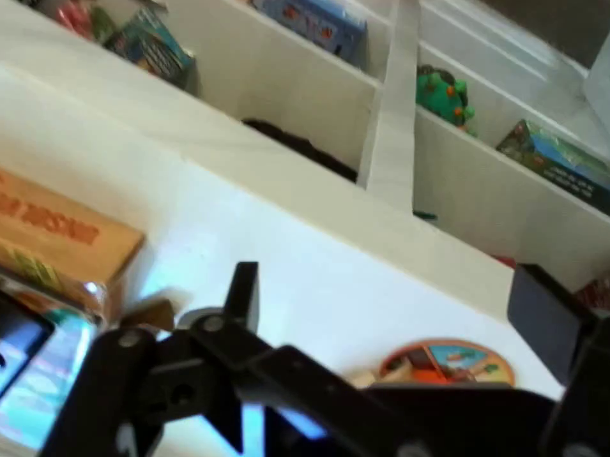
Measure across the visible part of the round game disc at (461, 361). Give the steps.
Physical size ≈ 8.4 cm
Edge pixels: (385, 360), (507, 362)
Size in the image = sqrt((507 - 385)^2 + (362 - 360)^2) = 122 px
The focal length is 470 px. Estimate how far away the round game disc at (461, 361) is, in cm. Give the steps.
Distance from the camera = focal length * physical size / size in the image = 470 * 8.4 / 122 = 32.4 cm
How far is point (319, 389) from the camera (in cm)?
8.5
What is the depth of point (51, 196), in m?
0.308
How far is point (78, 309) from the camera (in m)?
0.293
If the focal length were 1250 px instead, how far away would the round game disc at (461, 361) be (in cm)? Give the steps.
Distance from the camera = focal length * physical size / size in the image = 1250 * 8.4 / 122 = 86.1 cm
